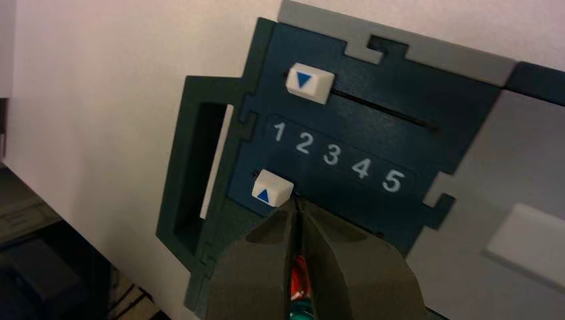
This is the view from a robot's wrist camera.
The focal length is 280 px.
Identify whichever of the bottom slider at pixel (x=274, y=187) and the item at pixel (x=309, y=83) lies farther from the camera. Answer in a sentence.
The bottom slider is the farther one.
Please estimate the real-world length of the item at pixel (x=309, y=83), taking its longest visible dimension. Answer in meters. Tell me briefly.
Around 0.019 m, longest side.
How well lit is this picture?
The picture is rather dim, with the darkest areas in the lower left corner.
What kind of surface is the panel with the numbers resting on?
A plain, pale surface
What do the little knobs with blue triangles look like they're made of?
White plastic
